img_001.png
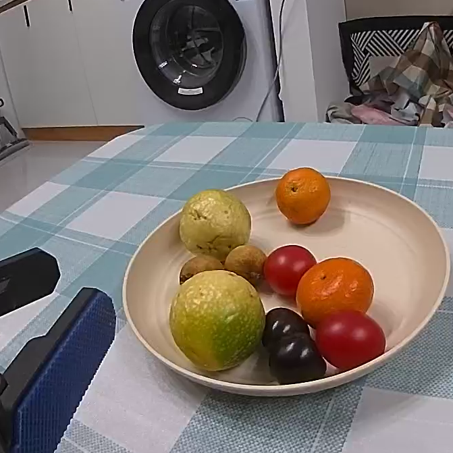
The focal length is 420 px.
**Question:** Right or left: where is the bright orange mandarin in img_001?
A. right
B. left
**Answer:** A

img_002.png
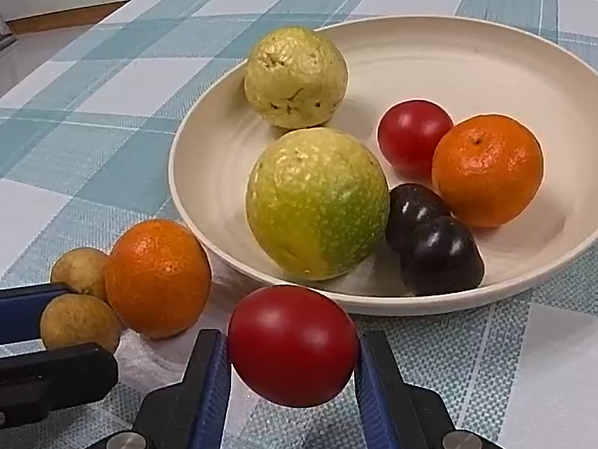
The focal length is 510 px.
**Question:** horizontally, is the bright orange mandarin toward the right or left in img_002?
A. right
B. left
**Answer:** A

